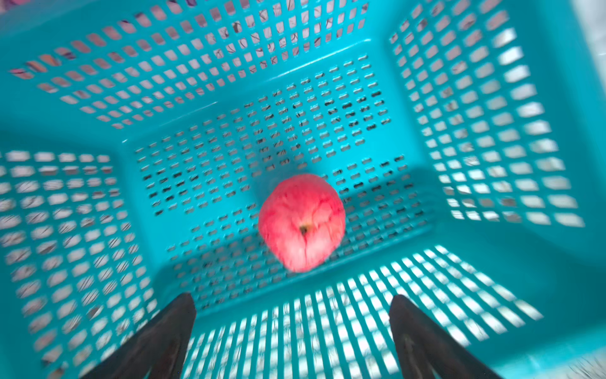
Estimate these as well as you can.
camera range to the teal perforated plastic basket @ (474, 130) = 152 mm.
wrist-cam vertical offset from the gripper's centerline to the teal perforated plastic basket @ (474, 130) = 52 mm up.
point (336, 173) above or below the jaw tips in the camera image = Above.
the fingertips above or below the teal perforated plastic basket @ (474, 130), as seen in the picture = Below.
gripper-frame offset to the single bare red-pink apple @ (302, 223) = 6 mm right / 2 mm up / 55 mm forward.
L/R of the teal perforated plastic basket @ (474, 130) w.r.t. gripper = Right.
